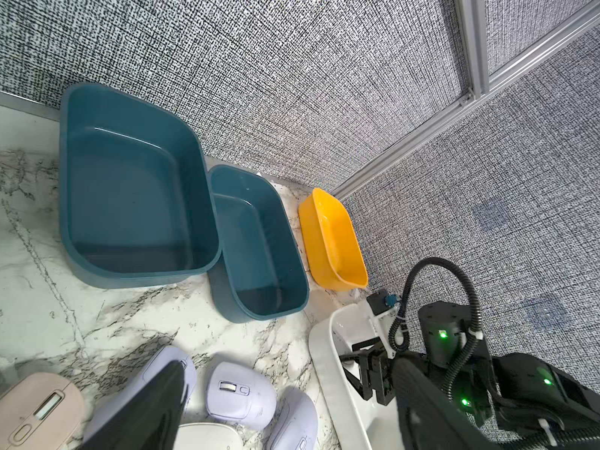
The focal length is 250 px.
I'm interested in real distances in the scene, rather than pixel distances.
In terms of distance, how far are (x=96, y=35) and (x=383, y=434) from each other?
72.2 cm

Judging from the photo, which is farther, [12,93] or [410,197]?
[410,197]

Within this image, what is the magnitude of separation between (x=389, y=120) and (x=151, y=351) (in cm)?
69.0

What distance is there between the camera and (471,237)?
683 mm

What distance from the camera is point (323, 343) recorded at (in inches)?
16.74

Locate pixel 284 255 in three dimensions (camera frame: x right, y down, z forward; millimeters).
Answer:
(-28, 53, 452)

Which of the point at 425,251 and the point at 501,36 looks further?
the point at 425,251

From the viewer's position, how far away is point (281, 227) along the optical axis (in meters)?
0.46

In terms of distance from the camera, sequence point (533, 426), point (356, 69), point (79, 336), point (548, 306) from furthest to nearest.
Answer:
point (548, 306) > point (356, 69) > point (533, 426) > point (79, 336)

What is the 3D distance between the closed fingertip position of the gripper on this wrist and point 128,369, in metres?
0.24

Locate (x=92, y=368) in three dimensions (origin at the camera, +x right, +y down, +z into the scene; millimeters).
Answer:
(-199, 128, 226)

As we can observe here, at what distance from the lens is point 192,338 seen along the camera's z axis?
0.31m

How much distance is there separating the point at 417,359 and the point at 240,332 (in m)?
0.25

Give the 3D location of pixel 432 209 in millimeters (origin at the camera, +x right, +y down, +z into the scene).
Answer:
(370, -42, 737)

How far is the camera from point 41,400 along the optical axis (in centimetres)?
17.8

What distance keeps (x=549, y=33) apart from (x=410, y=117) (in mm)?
306

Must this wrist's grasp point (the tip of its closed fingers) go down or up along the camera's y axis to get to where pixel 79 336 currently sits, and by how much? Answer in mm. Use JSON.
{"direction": "down", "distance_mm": 49}

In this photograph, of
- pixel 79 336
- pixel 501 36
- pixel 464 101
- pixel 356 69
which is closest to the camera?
pixel 79 336

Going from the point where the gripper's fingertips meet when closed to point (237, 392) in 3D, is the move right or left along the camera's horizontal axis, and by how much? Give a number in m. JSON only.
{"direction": "left", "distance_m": 0.068}

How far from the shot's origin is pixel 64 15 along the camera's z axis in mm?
265

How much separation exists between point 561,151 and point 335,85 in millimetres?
526

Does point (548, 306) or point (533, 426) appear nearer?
point (533, 426)

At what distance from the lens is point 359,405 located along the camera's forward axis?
0.49 metres

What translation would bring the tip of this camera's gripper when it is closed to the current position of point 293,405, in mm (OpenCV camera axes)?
(-4, 189, 261)

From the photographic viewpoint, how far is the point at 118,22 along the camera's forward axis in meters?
0.29

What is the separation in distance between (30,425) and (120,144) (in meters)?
0.31

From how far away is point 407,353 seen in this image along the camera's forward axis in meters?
0.36
